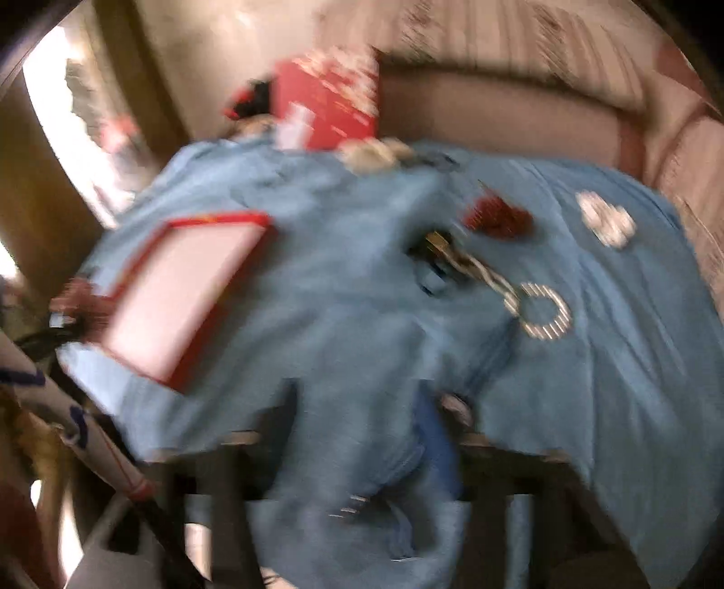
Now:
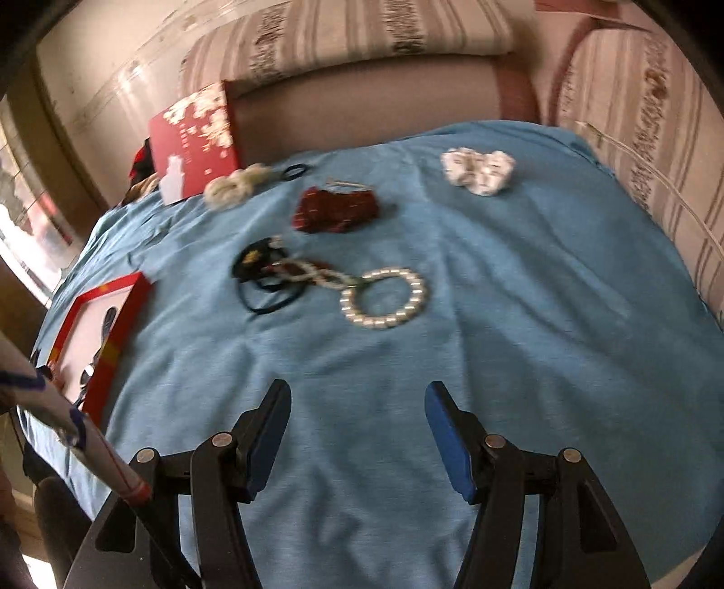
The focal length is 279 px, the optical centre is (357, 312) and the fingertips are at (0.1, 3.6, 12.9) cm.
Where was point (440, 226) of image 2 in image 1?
[579, 263]
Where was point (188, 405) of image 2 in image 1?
[345, 370]
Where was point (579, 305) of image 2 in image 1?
[659, 356]
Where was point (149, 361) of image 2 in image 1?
[285, 312]
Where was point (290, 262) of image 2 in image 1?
[465, 255]
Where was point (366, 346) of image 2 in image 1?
[526, 350]
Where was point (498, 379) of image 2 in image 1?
[609, 397]
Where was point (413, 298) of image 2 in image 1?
[562, 320]
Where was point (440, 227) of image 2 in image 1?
[579, 264]
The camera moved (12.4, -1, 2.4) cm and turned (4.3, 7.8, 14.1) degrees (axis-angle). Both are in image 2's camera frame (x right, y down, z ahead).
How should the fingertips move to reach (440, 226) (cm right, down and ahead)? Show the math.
Same point in image 1: (579, 263)
Lens distortion: too large to triangulate
Depth ≈ 25.7 cm
Right of the camera ≈ 8.2 cm
Down from the camera ≈ -8.4 cm
From the fingertips = (right, down, depth) - fingertips = (8.2, -8.4, 25.7) - (0.1, 3.6, 12.9) = (8.1, -12.0, 12.8) cm
Between the fingers? no
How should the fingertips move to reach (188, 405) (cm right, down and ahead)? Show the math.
Same point in image 1: (345, 370)
Lens distortion: too large to triangulate
Depth ≈ 20.5 cm
Right of the camera ≈ -15.0 cm
Down from the camera ≈ 8.2 cm
From the fingertips = (right, down, depth) - fingertips = (-15.0, 8.2, 20.5) - (0.1, 3.6, 12.9) = (-15.1, 4.6, 7.6) cm
Between the fingers? no
